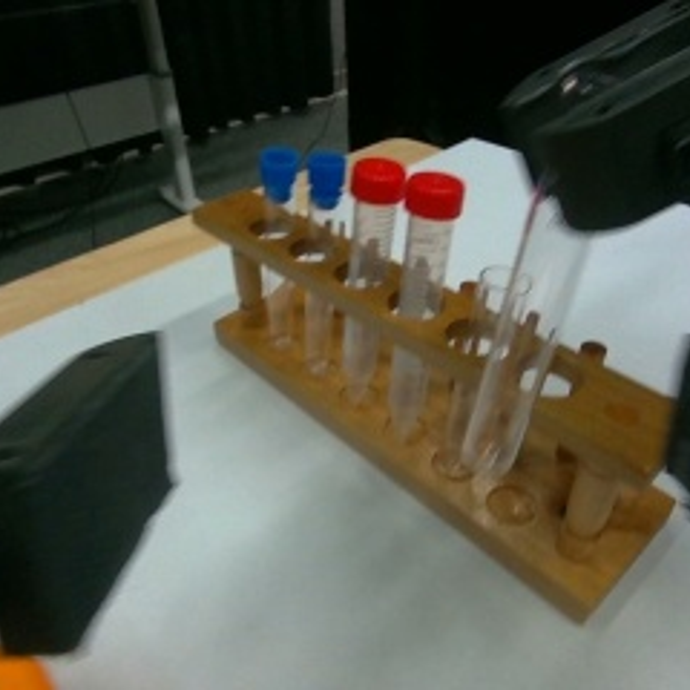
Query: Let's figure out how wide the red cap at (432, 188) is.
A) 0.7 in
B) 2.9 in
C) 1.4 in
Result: A
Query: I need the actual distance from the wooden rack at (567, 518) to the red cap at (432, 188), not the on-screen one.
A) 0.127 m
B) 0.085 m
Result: A
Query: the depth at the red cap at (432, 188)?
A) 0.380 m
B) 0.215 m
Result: B
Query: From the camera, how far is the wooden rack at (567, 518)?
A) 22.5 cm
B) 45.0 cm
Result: A
